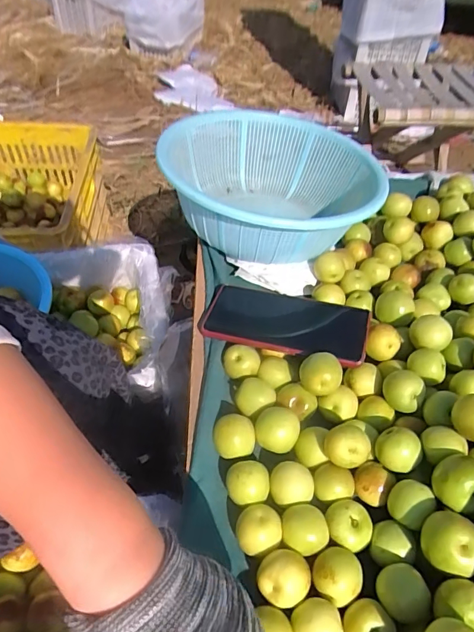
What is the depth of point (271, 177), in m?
0.487
